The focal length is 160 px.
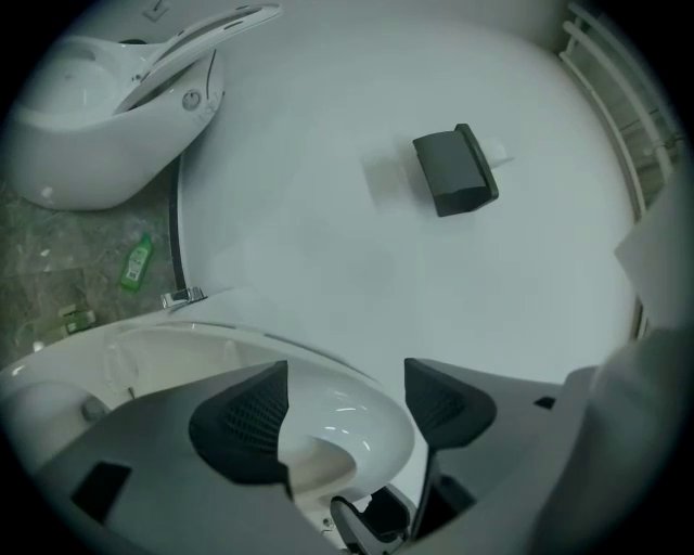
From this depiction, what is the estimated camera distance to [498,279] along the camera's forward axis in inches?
13.27

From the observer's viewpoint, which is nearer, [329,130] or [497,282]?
[497,282]

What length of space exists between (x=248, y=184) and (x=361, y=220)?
385 mm

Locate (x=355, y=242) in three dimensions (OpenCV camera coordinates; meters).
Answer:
(0.024, -0.088, 0.396)

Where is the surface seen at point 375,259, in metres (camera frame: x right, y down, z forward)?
(0.074, -0.044, 0.391)

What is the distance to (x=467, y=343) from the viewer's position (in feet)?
1.198

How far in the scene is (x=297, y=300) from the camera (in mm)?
436

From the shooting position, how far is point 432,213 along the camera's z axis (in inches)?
14.05

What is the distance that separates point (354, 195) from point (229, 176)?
0.461m

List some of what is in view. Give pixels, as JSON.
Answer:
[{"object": "green bottle", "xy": [133, 263]}]

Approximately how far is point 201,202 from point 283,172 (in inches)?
15.45

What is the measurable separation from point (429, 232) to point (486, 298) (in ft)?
0.759

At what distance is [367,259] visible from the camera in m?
0.395

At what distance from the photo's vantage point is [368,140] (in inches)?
14.38

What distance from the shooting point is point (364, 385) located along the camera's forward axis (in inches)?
5.56

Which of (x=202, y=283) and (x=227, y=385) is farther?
(x=202, y=283)

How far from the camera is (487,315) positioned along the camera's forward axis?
1.149 ft

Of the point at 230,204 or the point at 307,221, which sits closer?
the point at 307,221
